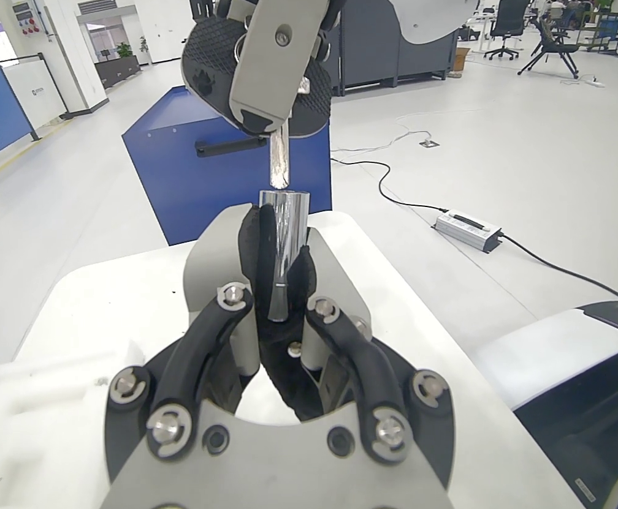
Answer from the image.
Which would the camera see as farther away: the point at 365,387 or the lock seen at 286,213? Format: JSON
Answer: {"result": "lock seen at 286,213"}
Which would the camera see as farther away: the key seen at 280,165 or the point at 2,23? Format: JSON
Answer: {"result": "point at 2,23"}
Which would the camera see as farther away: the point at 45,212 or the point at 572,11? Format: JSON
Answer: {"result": "point at 572,11"}
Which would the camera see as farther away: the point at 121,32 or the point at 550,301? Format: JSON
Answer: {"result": "point at 121,32"}
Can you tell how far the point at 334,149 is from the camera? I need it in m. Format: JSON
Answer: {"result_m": 2.59}
